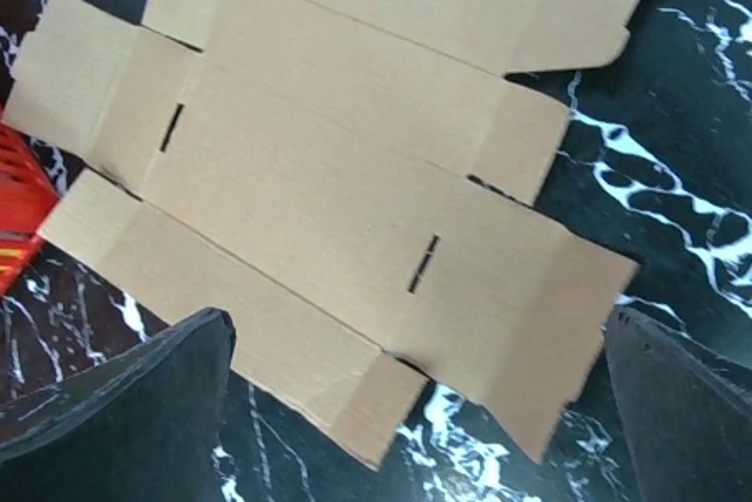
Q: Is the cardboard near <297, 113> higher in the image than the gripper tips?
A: Yes.
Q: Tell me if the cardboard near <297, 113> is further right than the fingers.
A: No.
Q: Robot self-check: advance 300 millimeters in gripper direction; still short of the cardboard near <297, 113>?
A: No.
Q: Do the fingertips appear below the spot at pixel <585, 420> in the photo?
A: No.
